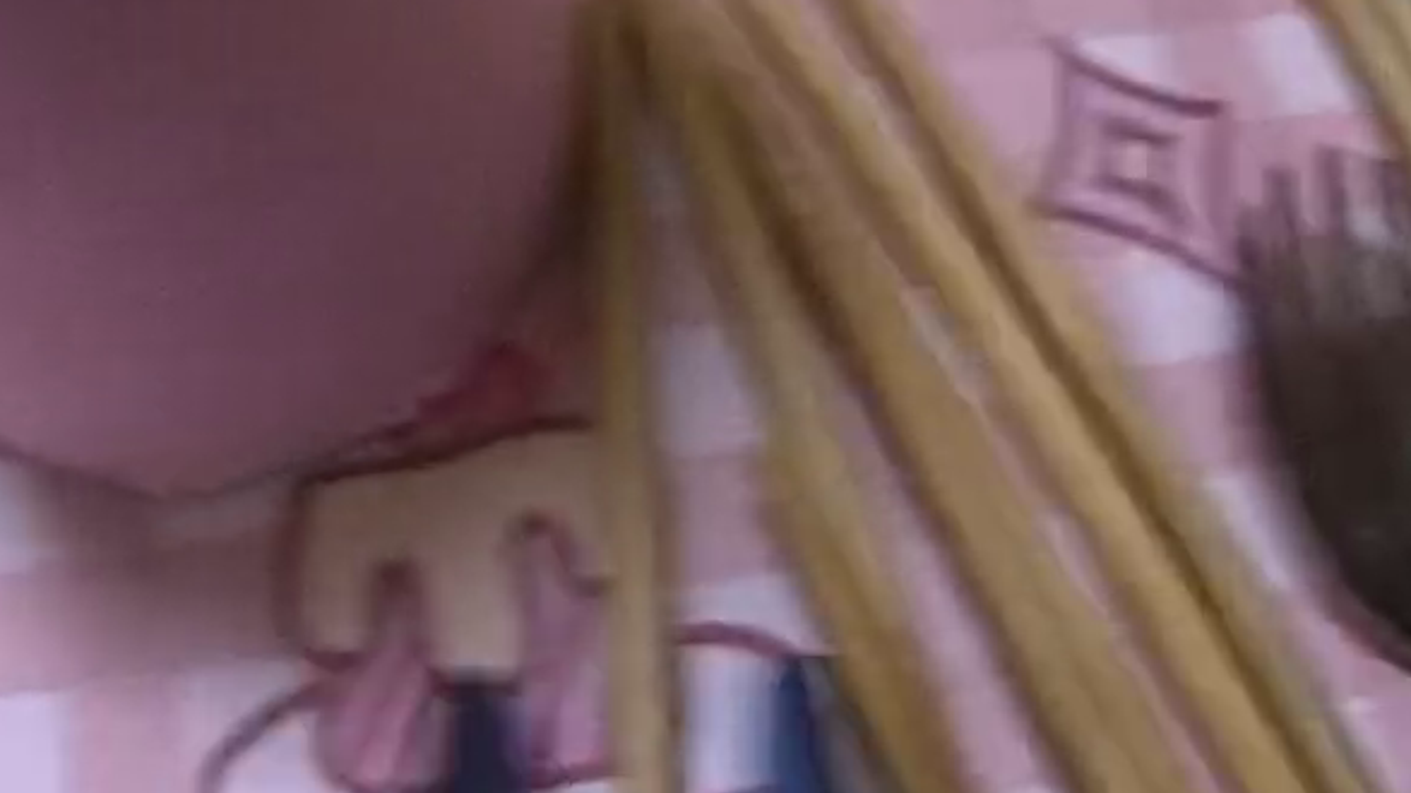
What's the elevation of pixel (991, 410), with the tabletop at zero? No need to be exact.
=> 0 centimetres
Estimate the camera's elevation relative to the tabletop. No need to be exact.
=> 13 centimetres
